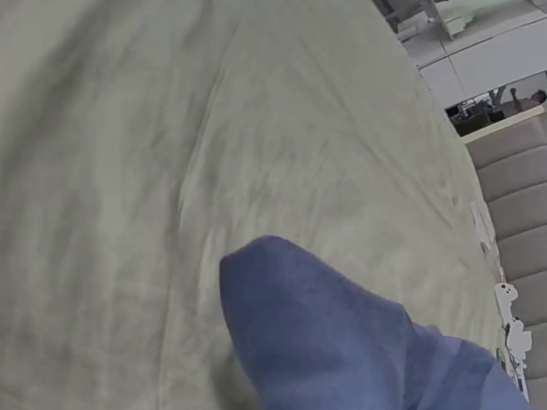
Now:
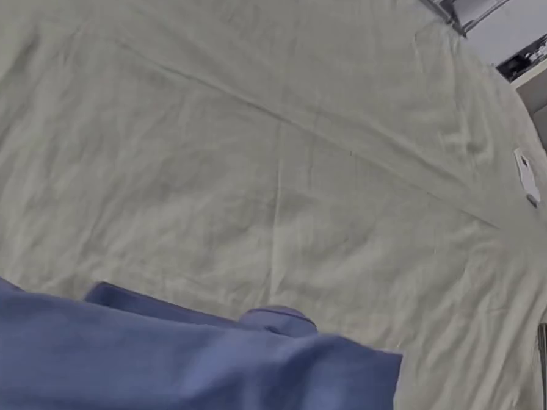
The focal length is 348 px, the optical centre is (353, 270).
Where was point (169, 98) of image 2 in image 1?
[323, 120]
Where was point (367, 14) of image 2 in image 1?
[390, 65]
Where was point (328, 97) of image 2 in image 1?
[392, 145]
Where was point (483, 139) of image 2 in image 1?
[457, 192]
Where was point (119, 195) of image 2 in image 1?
[316, 207]
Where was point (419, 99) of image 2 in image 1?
[426, 154]
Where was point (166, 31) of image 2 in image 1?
[303, 46]
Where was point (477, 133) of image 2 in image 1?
[454, 187]
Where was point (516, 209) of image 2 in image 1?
[476, 254]
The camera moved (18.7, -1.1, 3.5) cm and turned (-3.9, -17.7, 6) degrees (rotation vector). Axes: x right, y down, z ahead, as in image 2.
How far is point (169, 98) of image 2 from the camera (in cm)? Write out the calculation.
Same point in image 1: (323, 120)
Lens distortion: too large to triangulate
Depth by eye ≈ 22.7 cm
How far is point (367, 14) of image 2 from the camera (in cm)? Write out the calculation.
Same point in image 1: (390, 65)
Lens distortion: too large to triangulate
Depth by eye ≈ 52.3 cm
